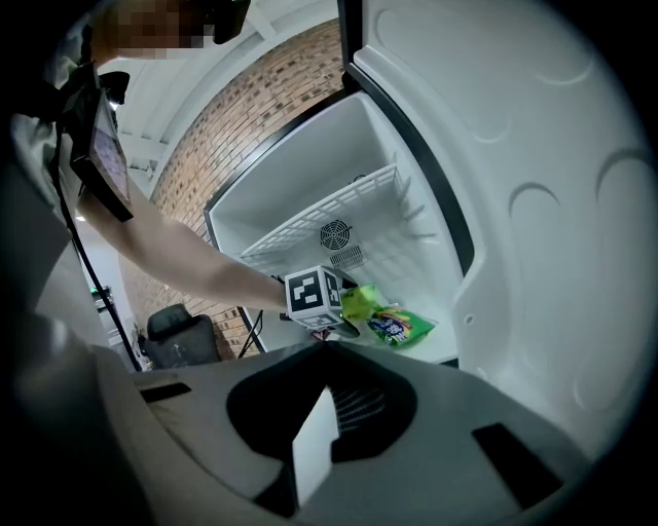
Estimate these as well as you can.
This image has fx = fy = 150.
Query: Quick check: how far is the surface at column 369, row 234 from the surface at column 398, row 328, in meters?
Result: 0.23 m
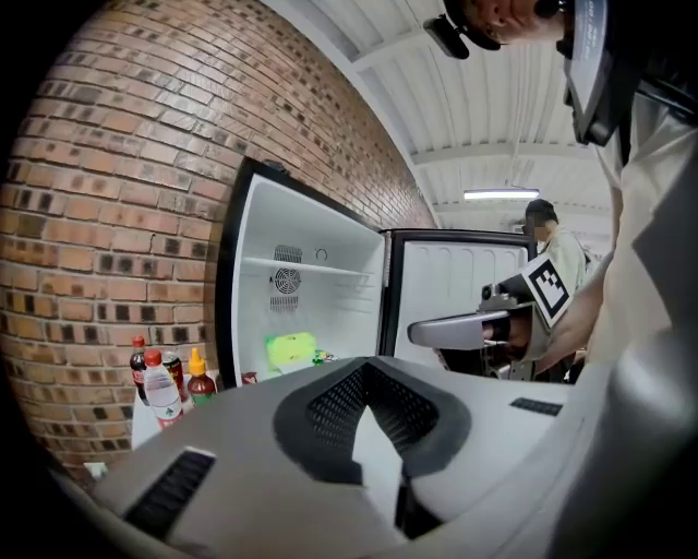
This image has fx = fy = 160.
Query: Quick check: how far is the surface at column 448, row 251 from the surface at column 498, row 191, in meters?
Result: 2.51 m
